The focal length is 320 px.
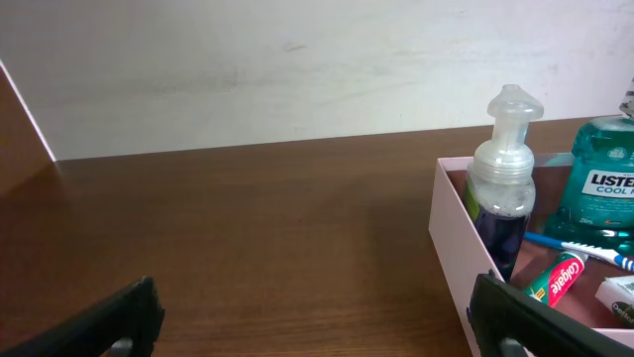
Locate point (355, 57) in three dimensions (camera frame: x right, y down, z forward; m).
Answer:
(0.065, -0.212, 0.557)

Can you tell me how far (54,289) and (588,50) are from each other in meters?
0.856

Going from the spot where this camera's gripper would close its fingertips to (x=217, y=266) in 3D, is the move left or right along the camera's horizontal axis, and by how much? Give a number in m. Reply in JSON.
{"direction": "left", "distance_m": 0.111}

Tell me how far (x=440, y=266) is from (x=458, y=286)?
0.162 feet

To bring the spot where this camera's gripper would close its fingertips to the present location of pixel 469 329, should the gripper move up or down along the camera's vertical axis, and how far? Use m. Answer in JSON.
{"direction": "down", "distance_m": 0.086}

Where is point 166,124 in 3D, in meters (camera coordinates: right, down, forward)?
(-0.290, -0.105, 0.616)

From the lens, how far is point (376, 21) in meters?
0.529

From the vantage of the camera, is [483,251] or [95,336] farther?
[483,251]

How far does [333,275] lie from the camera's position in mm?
329

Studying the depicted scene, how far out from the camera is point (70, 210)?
1.597 feet

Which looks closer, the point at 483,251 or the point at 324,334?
the point at 483,251

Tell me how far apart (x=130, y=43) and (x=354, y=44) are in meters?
0.381

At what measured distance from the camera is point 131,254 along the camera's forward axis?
1.271ft

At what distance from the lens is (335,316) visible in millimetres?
286

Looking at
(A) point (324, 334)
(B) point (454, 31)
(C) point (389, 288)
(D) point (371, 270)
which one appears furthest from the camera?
(B) point (454, 31)

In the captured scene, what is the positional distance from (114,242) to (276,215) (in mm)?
210

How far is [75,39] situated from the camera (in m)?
0.539

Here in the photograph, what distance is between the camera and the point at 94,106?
1.960 ft

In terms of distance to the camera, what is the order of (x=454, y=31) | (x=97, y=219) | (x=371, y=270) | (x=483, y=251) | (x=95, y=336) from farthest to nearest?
(x=454, y=31) → (x=97, y=219) → (x=371, y=270) → (x=483, y=251) → (x=95, y=336)

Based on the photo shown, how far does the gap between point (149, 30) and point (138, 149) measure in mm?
231

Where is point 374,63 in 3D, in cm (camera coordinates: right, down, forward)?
(10.0, -20.2, 56.3)

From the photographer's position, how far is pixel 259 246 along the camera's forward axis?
0.379m

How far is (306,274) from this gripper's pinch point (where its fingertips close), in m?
0.248

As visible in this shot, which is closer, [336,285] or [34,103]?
[336,285]

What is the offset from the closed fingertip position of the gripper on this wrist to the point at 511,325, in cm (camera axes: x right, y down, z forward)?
(4.7, 0.1, -1.9)

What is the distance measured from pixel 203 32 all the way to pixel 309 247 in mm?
407

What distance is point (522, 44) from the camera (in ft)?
1.792
